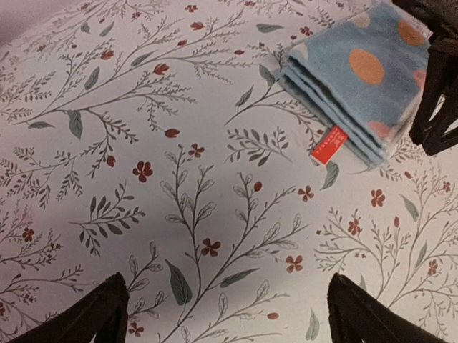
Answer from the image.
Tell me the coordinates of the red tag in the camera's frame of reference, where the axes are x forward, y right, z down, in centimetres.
(19.2, 8.6, -1.9)
